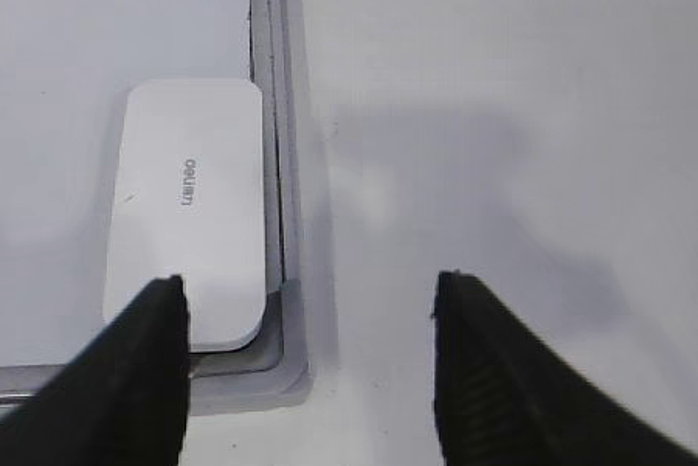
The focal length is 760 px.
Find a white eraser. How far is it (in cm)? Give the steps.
Position in the image: (186, 191)
Edges: (112, 215), (262, 215)
Apparent size = 262 − 112 = 150 px
Real size ≈ 5.9 cm
Distance = focal length × real size / apparent size = 760 × 5.9 / 150 = 29.9 cm
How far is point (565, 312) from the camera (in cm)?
32.7
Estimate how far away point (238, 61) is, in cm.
39.6
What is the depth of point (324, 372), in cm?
30.7
